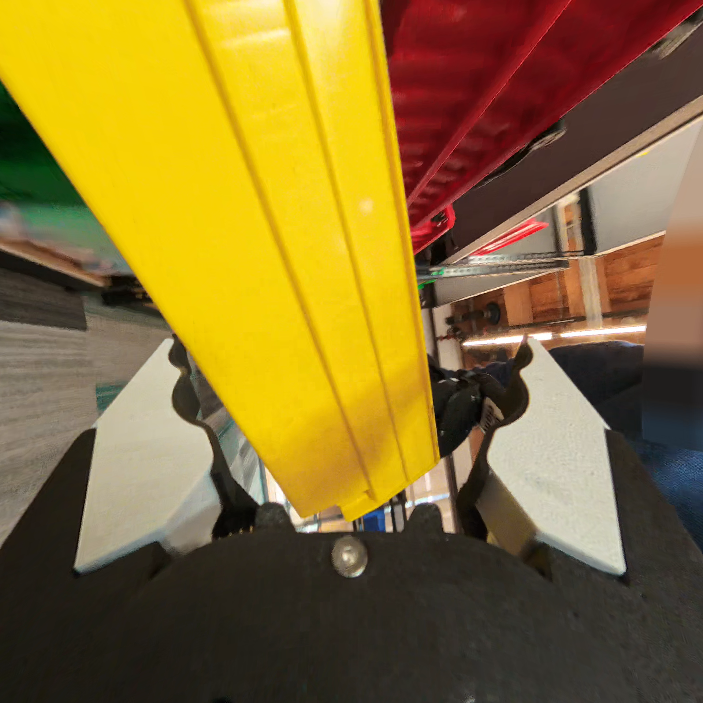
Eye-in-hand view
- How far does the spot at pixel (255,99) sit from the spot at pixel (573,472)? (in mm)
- 132mm.
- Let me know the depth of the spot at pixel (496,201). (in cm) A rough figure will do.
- 72cm.
